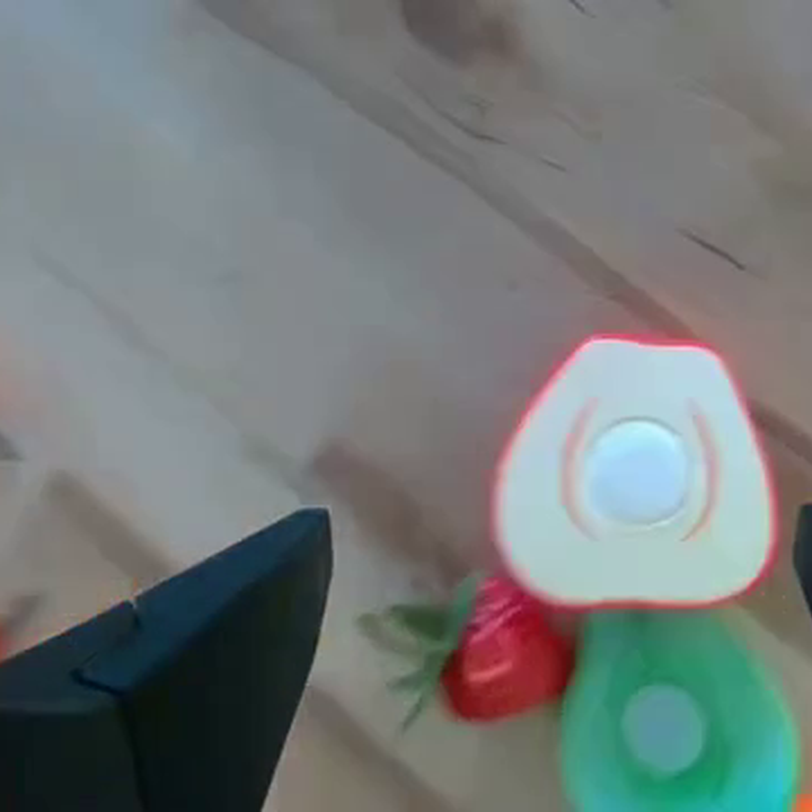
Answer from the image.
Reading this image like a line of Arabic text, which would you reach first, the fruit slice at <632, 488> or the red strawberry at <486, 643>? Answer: the fruit slice
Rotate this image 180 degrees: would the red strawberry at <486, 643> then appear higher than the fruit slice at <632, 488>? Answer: yes
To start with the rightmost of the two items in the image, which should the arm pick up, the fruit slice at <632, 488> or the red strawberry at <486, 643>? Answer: the fruit slice
